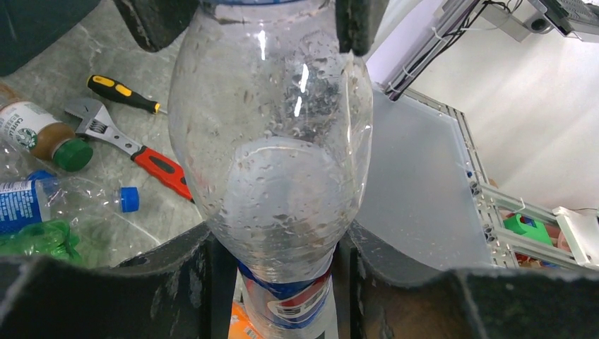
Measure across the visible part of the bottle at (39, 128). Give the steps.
Real size ≈ 5.0 cm
Endpoints: (26, 150), (50, 113)
Apparent size = sqrt((50 - 26)^2 + (150 - 113)^2) = 44 px
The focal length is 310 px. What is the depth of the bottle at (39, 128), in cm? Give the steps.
Distance from the camera = focal length * real size / apparent size = 310 * 5.0 / 44 = 35.2 cm
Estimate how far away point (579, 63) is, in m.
0.919
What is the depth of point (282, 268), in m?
0.093
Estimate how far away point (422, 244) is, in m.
0.571
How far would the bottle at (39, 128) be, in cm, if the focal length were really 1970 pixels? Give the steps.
Distance from the camera = focal length * real size / apparent size = 1970 * 5.0 / 44 = 223.9 cm
